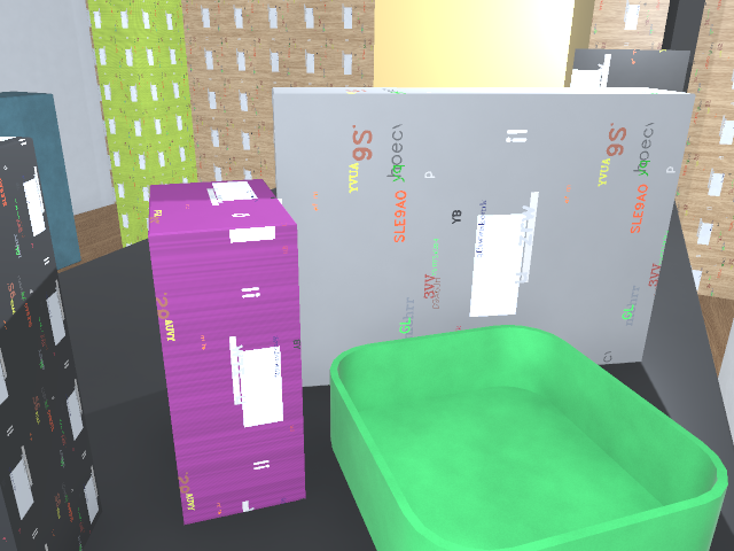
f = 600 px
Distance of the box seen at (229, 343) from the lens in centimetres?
28.8

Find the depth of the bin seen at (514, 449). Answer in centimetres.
37.5

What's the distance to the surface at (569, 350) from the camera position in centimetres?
39.8

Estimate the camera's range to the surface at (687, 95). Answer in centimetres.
41.0

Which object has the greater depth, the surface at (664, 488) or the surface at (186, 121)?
surface at (186, 121)

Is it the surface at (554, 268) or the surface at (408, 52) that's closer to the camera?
surface at (554, 268)

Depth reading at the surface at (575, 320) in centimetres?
46.2

